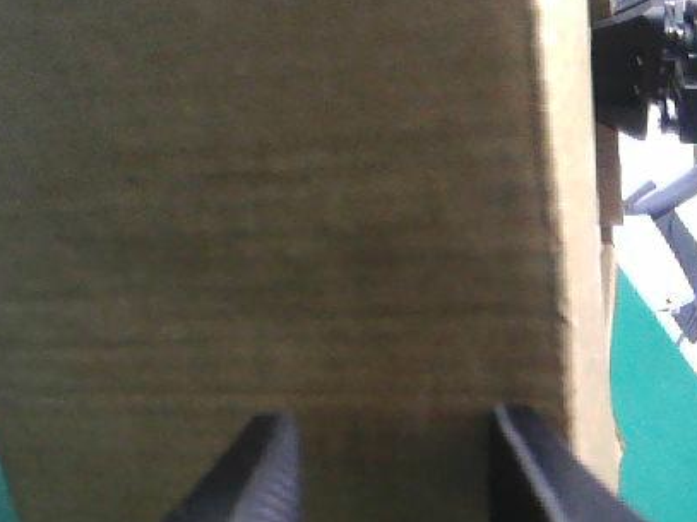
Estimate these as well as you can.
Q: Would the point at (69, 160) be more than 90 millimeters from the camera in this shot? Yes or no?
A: Yes.
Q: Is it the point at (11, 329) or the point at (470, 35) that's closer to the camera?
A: point at (470, 35)
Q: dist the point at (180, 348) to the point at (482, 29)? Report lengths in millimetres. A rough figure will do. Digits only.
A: 62
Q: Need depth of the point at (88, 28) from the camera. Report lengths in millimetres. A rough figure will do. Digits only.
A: 110
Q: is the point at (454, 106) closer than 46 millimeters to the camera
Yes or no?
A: No.
